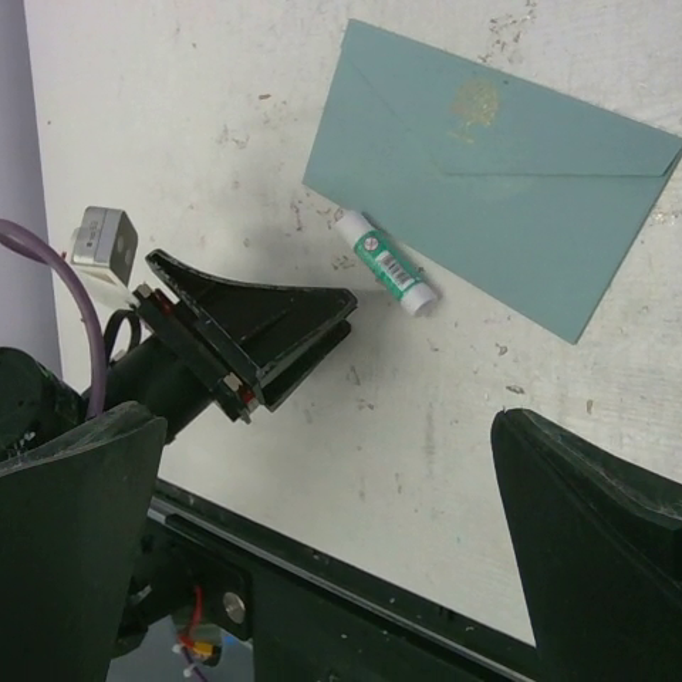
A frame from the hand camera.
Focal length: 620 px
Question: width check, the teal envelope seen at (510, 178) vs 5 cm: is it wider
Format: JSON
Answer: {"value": true}

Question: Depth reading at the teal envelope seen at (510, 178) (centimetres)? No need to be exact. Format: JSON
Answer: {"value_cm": 33}

